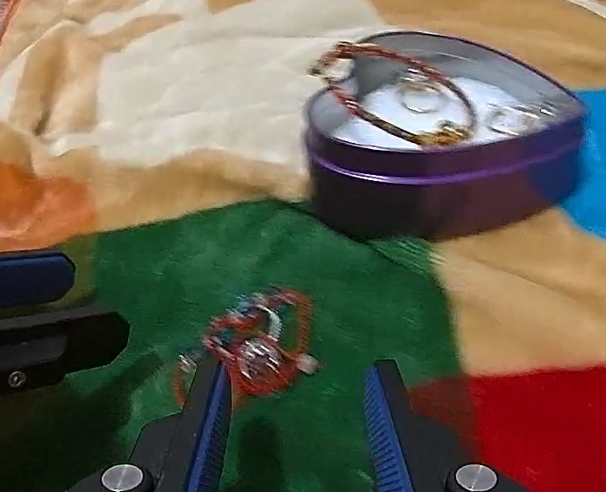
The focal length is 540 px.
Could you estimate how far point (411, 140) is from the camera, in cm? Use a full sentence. The distance between the lens and point (411, 140) is 17.5cm.
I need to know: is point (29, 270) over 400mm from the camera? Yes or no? no
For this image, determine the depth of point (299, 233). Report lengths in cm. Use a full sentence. Point (299, 233) is at a depth of 18.6cm.
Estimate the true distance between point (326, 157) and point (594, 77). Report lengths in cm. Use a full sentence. As the crow flies, point (326, 157) to point (594, 77) is 15.4cm.
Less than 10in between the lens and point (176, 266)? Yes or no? yes
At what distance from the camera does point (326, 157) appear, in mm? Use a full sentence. Point (326, 157) is at a depth of 167mm.
